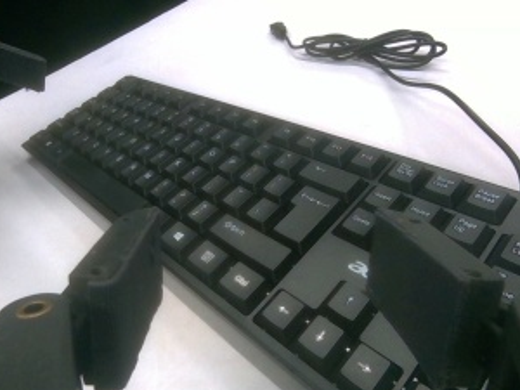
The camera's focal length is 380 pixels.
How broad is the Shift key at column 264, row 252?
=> about 1.4 centimeters
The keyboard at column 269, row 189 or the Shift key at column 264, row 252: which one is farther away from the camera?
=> the keyboard
